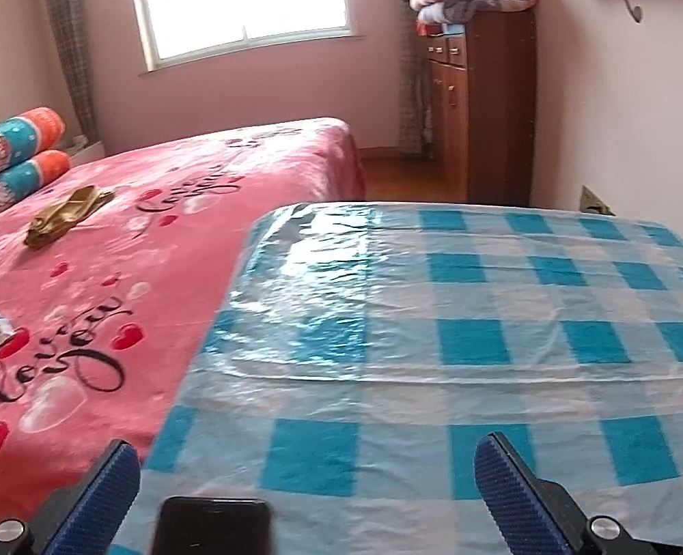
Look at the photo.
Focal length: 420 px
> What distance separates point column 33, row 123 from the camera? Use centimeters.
158.8 centimeters
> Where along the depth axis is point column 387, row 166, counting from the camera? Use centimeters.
257.1 centimeters
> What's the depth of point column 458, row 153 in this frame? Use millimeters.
1829 millimeters
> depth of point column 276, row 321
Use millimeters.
354 millimeters
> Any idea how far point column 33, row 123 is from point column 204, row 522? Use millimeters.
2228 millimeters
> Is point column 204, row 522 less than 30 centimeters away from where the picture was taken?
yes
